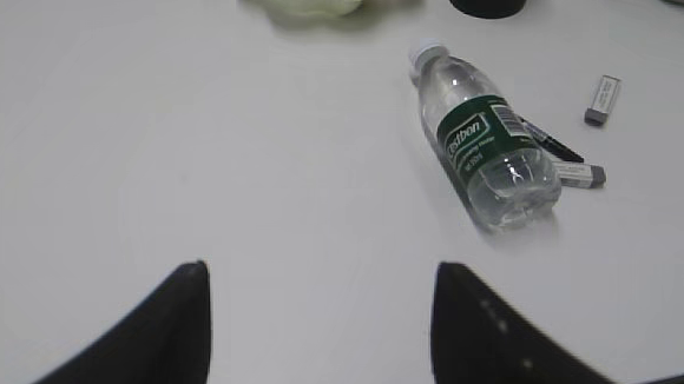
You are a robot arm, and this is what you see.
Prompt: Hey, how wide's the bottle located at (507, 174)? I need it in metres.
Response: 0.059 m.

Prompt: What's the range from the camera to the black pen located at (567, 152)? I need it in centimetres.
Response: 45.1 cm.

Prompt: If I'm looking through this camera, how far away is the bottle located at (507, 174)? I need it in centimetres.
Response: 38.3 cm.

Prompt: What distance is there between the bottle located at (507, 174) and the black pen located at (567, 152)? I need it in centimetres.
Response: 9.8 cm.

